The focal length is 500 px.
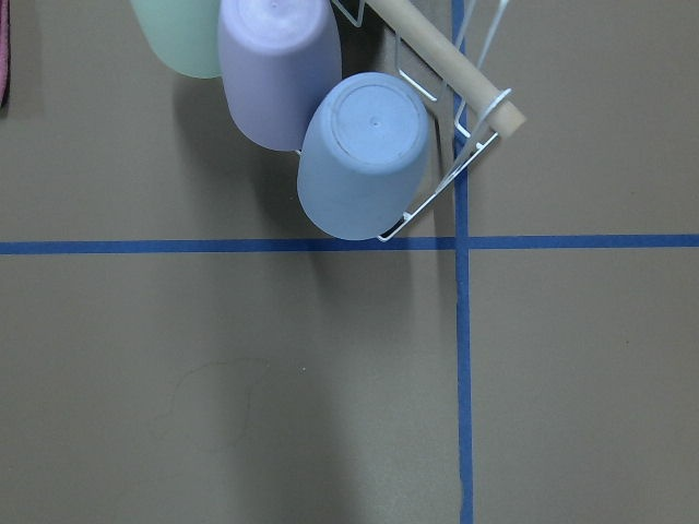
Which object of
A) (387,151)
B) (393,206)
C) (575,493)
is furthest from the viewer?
(575,493)

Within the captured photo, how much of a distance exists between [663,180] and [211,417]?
0.402 metres

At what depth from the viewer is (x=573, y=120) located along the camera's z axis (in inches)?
15.70

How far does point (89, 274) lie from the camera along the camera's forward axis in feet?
1.334

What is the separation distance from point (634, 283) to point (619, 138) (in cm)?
11.5

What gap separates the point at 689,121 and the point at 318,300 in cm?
32.5

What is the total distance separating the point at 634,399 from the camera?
38.9 cm

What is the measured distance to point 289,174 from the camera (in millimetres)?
403

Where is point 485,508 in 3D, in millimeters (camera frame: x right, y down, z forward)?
(105, 192, 390)

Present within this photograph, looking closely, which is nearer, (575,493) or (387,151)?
(387,151)

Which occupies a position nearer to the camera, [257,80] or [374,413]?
[257,80]

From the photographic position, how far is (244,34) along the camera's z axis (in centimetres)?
23.2

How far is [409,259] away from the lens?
400 millimetres

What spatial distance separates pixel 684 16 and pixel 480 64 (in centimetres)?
17.7

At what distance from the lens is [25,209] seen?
1.330 feet

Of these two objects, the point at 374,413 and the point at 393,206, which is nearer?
the point at 393,206

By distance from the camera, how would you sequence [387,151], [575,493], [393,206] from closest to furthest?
[387,151] → [393,206] → [575,493]

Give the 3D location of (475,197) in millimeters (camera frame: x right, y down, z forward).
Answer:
(100, -50, 399)

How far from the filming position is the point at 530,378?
1.288 ft

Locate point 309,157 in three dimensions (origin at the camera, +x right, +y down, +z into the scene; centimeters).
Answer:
(-2.0, -5.1, 25.2)

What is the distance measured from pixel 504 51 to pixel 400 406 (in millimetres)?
294

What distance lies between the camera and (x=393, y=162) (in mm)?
228

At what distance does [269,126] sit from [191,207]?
159 millimetres
